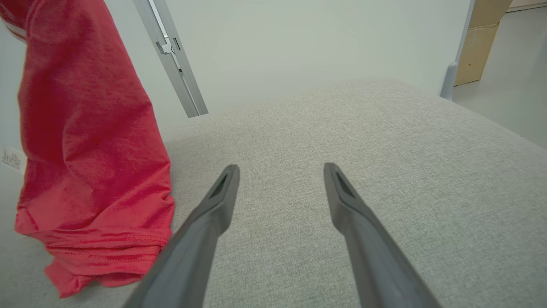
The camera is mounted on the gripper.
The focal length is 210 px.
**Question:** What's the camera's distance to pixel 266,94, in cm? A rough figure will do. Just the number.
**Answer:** 76

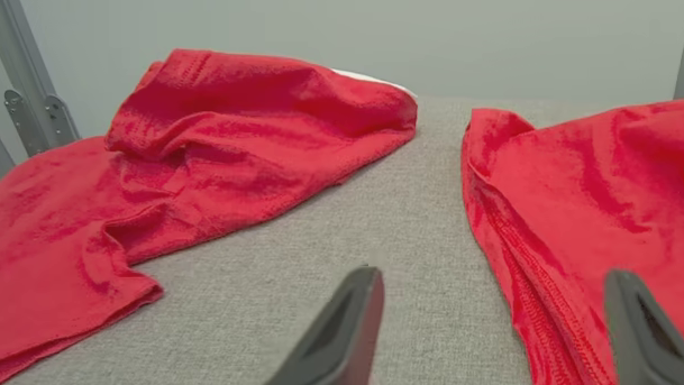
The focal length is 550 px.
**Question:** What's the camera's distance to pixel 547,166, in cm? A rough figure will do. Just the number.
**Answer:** 33

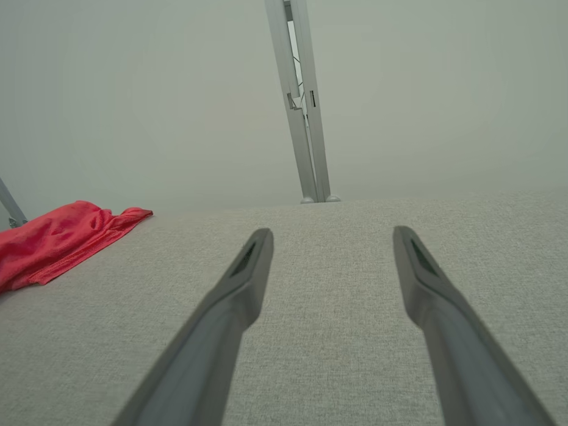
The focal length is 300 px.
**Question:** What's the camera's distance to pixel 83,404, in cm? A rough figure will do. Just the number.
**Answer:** 25

